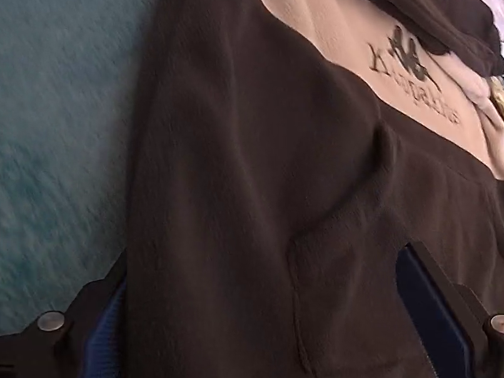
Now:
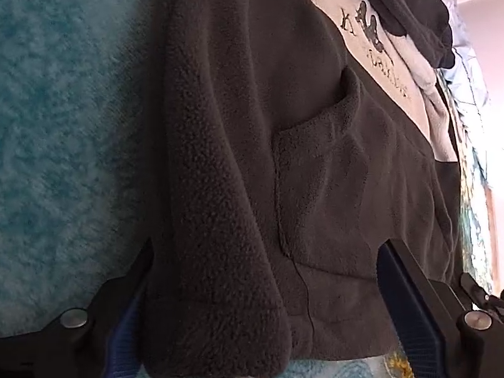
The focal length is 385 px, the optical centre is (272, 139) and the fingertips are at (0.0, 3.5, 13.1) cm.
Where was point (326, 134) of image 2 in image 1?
[354, 222]
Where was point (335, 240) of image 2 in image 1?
[370, 333]
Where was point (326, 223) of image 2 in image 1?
[359, 319]
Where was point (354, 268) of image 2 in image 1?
[395, 354]
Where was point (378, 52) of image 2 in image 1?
[420, 82]
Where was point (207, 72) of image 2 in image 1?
[189, 221]
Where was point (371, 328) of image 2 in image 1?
out of view
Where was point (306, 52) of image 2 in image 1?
[327, 125]
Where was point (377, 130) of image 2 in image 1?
[421, 184]
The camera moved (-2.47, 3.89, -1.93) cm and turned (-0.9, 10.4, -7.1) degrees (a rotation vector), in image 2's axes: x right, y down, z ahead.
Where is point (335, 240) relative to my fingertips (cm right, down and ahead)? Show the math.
In image 1: (370, 333)
Lens distortion: too large to triangulate
Depth by eye ~ 17.3 cm
Right of the camera ~ 2.9 cm
Down from the camera ~ 4.7 cm
Offset = (right, down, depth) - fingertips = (2.9, 4.7, 17.3) - (0.0, 3.5, 13.1) = (2.9, 1.2, 4.2) cm
Between the fingers? no
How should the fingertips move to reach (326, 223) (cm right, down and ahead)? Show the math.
In image 1: (359, 319)
Lens distortion: too large to triangulate
Depth by eye ~ 17.2 cm
Right of the camera = (x - centre x) * depth / focal length = (326 - 272) * 17.2 / 385 = 2.4 cm
Down from the camera = (y - centre y) * depth / focal length = (223 - 139) * 17.2 / 385 = 3.8 cm
Offset = (right, down, depth) - fingertips = (2.4, 3.8, 17.2) - (0.0, 3.5, 13.1) = (2.4, 0.3, 4.1) cm
Between the fingers? no
